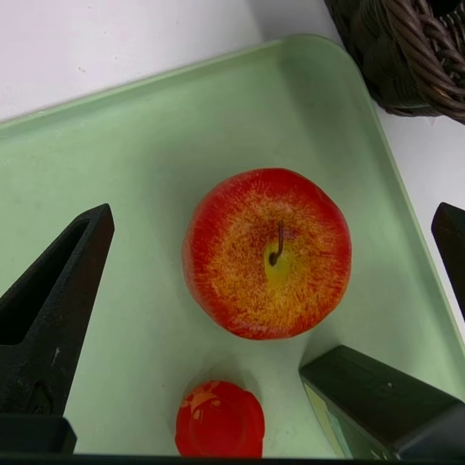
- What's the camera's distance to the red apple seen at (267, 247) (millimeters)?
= 176
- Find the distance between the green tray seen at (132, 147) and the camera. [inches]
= 9.0
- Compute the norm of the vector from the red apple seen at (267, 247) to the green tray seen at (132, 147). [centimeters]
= 10.3
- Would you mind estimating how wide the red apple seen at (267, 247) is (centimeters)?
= 7.2
